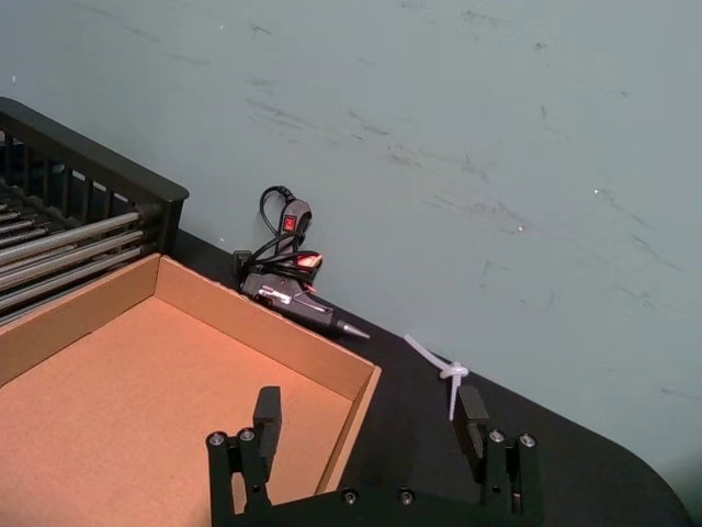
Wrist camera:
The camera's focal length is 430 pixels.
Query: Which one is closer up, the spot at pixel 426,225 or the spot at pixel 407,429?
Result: The spot at pixel 407,429
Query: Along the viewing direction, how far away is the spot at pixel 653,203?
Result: 33.2 cm
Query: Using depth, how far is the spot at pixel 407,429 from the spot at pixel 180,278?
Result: 21.7 cm
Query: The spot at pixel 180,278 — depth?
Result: 34.9 cm
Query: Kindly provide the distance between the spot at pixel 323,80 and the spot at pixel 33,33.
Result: 33.5 cm
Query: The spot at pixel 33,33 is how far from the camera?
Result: 45.5 cm
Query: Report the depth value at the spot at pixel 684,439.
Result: 39.3 cm
